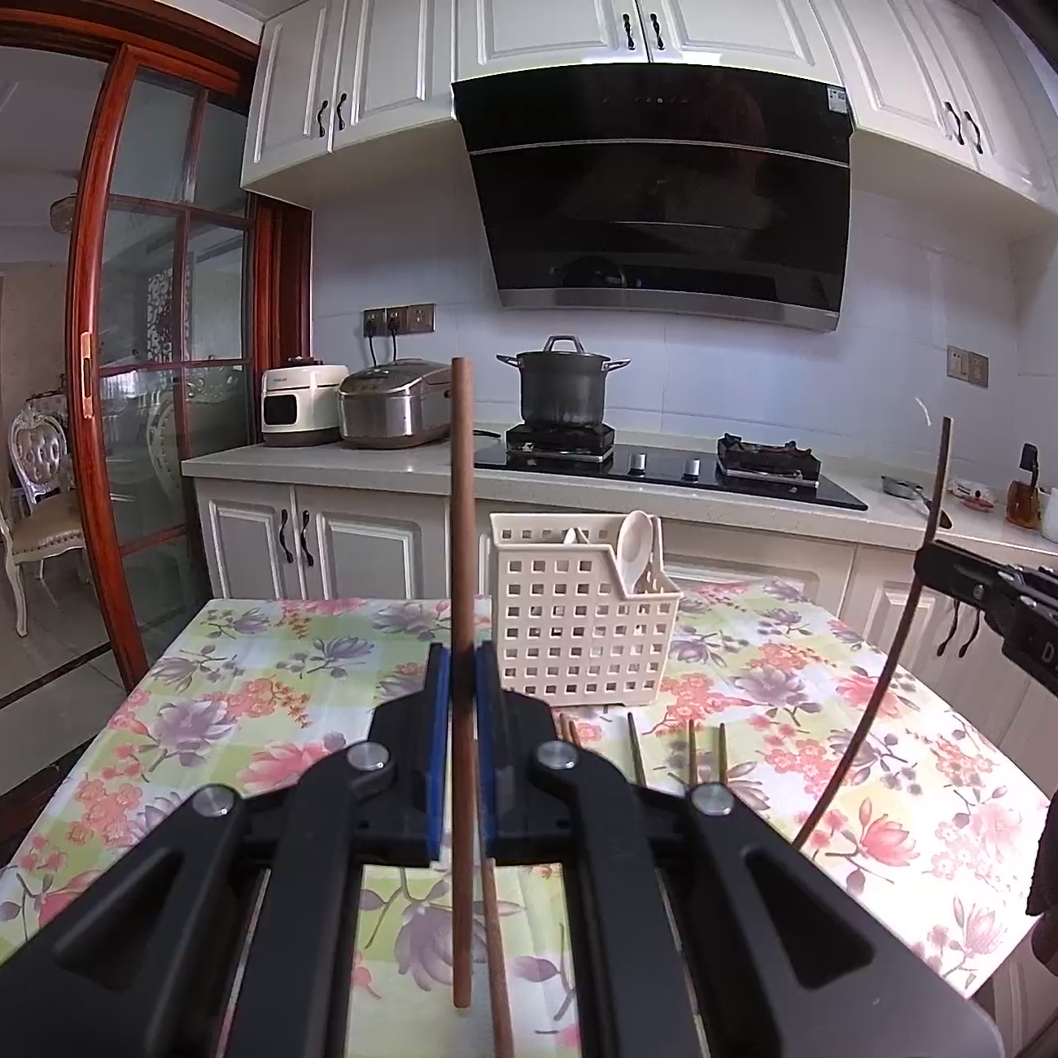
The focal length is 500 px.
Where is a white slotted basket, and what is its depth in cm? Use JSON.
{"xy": [570, 627], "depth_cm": 36.9}
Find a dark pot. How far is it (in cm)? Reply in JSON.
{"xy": [563, 391], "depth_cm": 99.9}
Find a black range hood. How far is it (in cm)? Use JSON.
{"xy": [660, 203], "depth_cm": 89.8}
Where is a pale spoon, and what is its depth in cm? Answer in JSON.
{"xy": [636, 540], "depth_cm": 42.4}
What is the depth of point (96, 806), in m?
0.251
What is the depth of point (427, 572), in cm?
100.3
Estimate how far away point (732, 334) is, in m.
1.114
